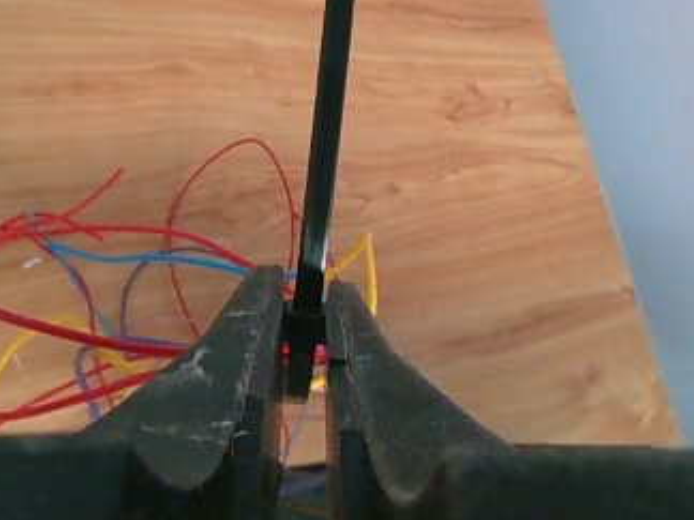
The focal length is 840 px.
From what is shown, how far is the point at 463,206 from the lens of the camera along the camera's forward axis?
616 mm

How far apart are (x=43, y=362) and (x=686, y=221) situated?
597 mm

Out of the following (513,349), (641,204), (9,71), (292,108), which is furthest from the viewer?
(641,204)

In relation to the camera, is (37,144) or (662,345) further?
(662,345)

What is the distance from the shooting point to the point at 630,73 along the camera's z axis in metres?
0.790

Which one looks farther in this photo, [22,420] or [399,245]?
[399,245]

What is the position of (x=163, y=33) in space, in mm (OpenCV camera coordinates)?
(-107, -132, 473)

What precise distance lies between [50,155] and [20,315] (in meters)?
0.084

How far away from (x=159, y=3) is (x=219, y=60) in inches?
1.93

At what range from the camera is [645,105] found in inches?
30.87

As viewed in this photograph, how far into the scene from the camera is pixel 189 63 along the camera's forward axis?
1.575 feet

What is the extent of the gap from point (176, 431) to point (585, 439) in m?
0.608

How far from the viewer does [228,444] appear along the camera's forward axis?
7.7 cm

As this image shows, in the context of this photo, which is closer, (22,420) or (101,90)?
(22,420)

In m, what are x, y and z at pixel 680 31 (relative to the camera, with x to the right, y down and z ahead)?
(0.299, -0.207, 0.751)

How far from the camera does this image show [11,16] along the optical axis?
0.411 metres

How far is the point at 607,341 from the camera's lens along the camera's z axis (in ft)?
2.286

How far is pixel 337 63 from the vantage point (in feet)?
0.430

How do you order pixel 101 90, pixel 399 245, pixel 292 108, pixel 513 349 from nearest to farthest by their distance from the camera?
pixel 101 90 → pixel 292 108 → pixel 399 245 → pixel 513 349

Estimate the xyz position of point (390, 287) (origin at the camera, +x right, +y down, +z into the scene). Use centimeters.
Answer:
(2.8, 1.7, 54.8)

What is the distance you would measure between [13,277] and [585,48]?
2.039 ft

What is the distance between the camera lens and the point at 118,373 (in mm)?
411

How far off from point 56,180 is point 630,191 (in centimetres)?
57.5
